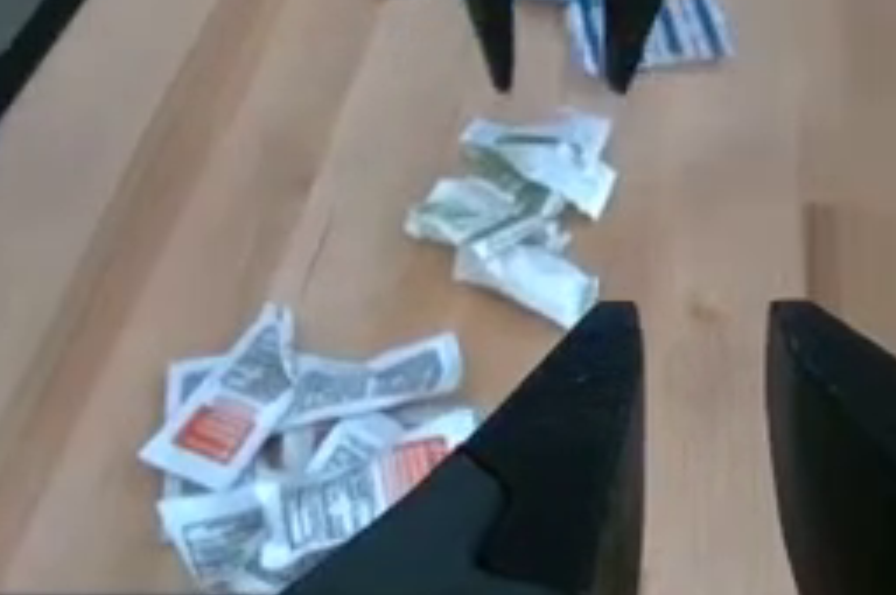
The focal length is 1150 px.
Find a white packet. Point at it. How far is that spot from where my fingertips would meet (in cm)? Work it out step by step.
Where the fingertips would meet: pixel (731, 363), depth ≈ 10.9 cm
White packet: pixel (201, 449), depth ≈ 33.1 cm
Ahead = object depth - fingertip depth = 33.1 - 10.9 = 22.2 cm
Right of the fingertips ≈ -13.3 cm
Down from the fingertips ≈ 6.3 cm
Total distance = √(ahead² + right² + down²) = √(22.2² + (-13.3)² + 6.3²) = 26.6 cm
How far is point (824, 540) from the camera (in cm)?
8.8
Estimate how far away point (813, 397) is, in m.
0.089
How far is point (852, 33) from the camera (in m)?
0.463
